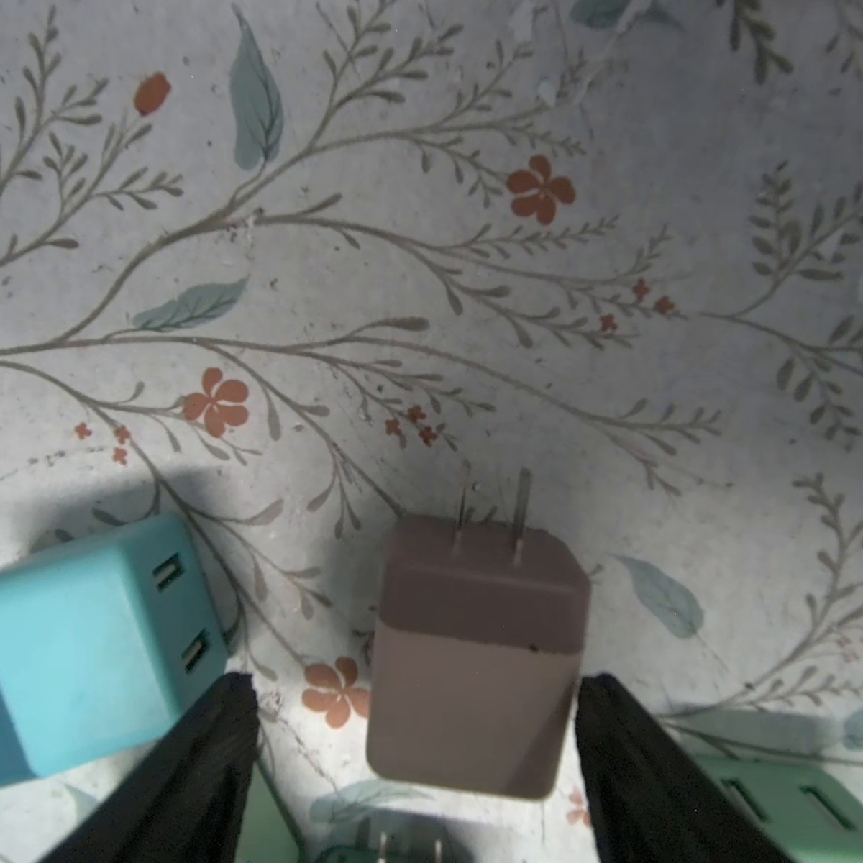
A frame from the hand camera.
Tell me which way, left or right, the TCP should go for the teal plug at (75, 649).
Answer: left
